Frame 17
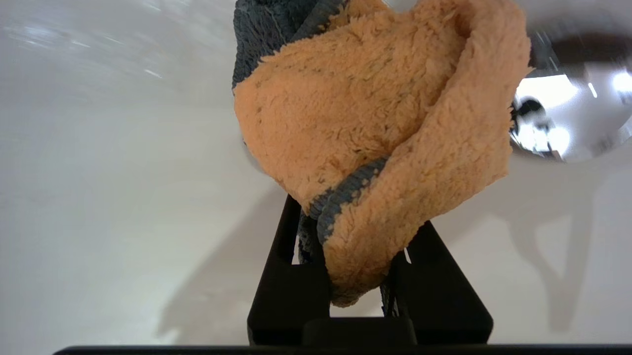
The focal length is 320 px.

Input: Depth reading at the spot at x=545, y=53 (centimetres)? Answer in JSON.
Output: {"value_cm": 15.9}
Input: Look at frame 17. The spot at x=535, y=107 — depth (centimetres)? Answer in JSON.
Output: {"value_cm": 16.7}
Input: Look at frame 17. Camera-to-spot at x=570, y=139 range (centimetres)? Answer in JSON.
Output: {"value_cm": 17.2}
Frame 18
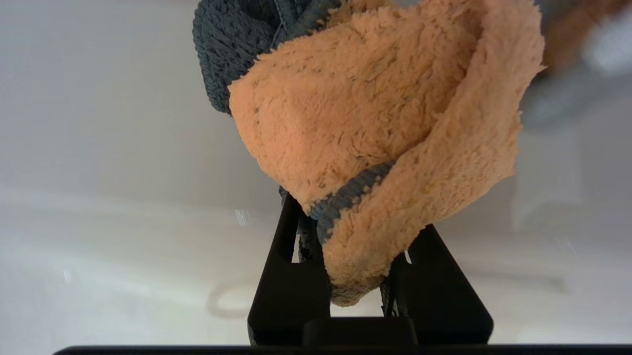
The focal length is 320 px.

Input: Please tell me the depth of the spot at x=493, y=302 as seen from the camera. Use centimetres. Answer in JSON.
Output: {"value_cm": 18.9}
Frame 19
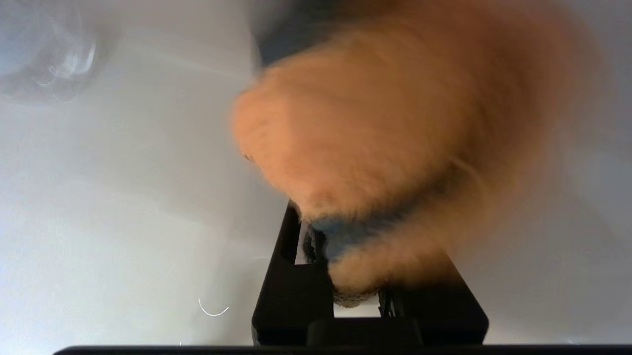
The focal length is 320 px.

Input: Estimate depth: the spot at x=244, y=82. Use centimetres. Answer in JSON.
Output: {"value_cm": 24.5}
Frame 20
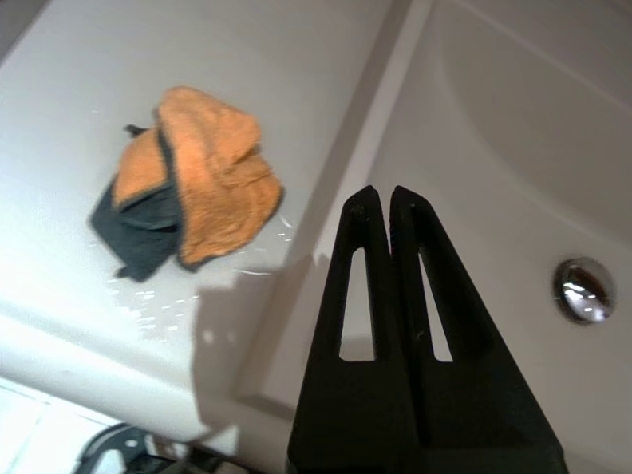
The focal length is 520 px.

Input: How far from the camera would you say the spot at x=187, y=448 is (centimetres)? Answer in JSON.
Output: {"value_cm": 32.0}
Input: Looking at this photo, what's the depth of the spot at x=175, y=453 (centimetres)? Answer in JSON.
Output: {"value_cm": 32.2}
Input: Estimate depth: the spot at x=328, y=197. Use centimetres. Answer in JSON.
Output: {"value_cm": 33.7}
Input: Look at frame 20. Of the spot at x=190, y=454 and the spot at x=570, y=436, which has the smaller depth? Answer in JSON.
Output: {"value": "spot at x=190, y=454"}
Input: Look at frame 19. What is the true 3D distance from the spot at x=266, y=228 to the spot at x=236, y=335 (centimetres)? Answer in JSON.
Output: {"value_cm": 7.5}
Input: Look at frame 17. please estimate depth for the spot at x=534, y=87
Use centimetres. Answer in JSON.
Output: {"value_cm": 16.3}
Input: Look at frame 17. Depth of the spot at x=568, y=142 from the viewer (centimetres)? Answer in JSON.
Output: {"value_cm": 17.2}
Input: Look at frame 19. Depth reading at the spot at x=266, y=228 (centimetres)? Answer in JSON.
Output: {"value_cm": 21.8}
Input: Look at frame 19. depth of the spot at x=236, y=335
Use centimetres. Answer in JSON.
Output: {"value_cm": 21.6}
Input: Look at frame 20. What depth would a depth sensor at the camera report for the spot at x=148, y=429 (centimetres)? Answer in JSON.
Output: {"value_cm": 31.4}
